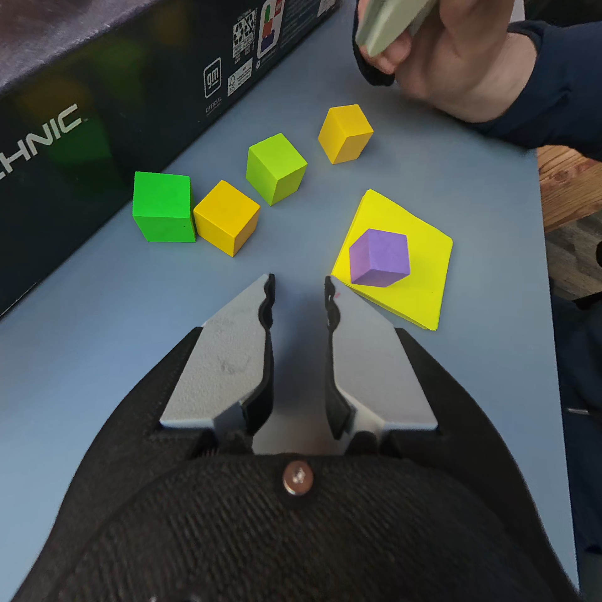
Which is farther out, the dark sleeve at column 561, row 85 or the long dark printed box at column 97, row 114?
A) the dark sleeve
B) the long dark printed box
A) the dark sleeve
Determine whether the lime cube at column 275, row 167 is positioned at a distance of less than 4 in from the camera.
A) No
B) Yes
A) No
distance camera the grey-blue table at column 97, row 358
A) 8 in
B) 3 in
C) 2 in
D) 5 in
D) 5 in
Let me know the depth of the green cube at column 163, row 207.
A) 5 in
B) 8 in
A) 5 in
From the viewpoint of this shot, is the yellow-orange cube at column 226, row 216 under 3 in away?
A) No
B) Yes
A) No
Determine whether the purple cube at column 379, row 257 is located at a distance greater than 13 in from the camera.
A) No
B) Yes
A) No
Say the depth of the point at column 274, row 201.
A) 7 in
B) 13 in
A) 7 in
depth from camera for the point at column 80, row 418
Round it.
4 in
